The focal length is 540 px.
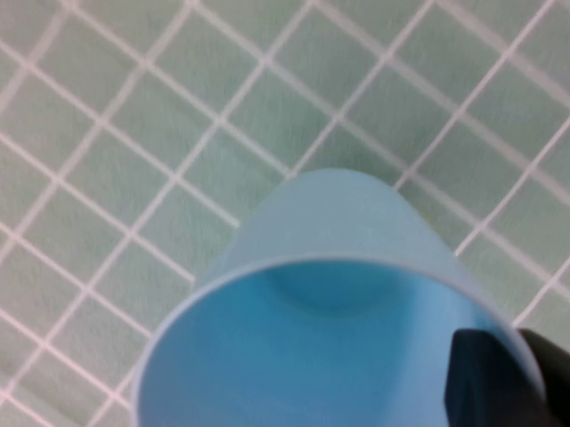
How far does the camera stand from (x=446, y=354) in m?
0.157

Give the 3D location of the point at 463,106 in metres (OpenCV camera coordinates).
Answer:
(0.097, -0.060, 0.283)

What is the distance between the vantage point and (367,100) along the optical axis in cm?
28.3

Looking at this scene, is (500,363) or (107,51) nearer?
(500,363)

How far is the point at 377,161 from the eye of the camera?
0.940 feet

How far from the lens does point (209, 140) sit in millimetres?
287

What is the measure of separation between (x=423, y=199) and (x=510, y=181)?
1.82 inches

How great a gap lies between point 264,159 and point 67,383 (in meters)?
0.168

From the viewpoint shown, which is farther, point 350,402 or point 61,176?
point 61,176

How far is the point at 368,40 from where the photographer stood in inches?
11.05

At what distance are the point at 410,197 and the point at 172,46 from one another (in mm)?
148

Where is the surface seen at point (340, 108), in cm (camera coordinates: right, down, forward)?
(3.3, -5.9, 28.4)

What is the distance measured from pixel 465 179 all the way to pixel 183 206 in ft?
0.496

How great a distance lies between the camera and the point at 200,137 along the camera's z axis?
0.287 metres

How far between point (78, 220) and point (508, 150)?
232 millimetres

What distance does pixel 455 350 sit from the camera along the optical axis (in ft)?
0.365

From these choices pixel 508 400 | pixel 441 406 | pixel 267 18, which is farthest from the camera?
pixel 267 18

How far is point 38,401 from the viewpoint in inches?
12.05

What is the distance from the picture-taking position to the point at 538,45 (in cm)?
28.0

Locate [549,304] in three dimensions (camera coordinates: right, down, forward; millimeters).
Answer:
(147, 46, 294)

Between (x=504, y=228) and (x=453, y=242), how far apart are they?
1.08 inches

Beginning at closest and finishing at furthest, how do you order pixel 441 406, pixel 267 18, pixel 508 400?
pixel 508 400 → pixel 441 406 → pixel 267 18
